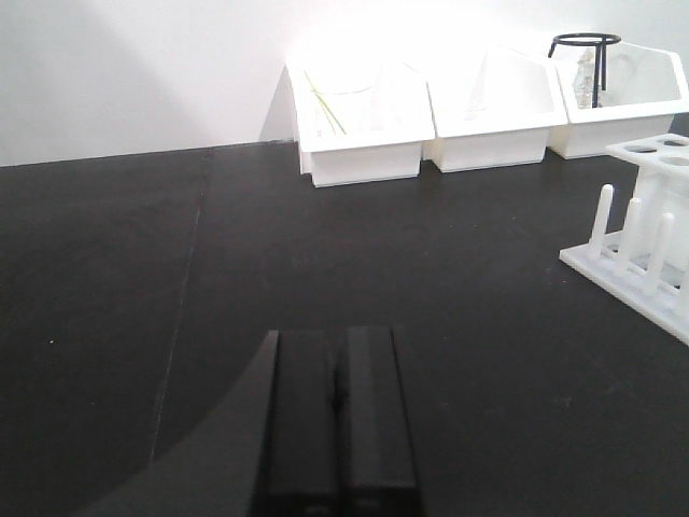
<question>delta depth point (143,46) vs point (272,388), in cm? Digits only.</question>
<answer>64.8</answer>
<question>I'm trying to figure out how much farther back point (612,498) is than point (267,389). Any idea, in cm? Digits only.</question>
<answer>17.4</answer>
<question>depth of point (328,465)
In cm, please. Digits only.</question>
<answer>7.7</answer>
